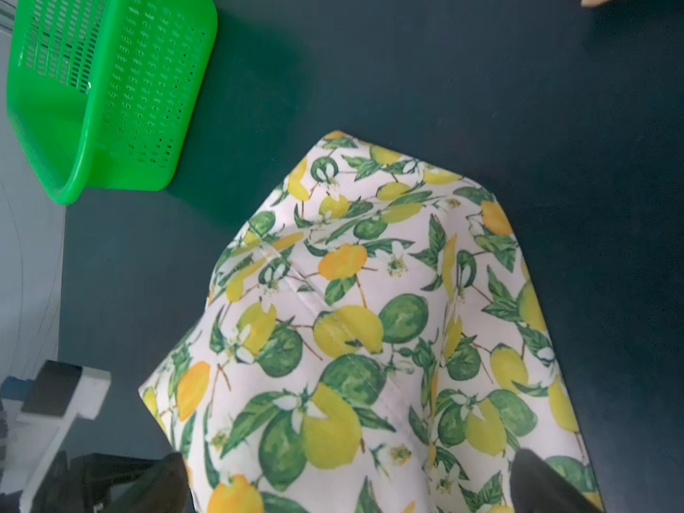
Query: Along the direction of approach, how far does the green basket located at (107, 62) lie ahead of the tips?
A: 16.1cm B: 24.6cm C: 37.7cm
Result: B
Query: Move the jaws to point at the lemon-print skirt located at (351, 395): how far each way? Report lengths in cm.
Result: right by 0.3cm / up by 0.8cm
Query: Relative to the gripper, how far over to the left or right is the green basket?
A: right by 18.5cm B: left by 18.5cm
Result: B
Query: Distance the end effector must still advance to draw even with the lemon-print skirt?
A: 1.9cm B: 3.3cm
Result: A
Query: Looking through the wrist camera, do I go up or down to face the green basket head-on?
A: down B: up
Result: B
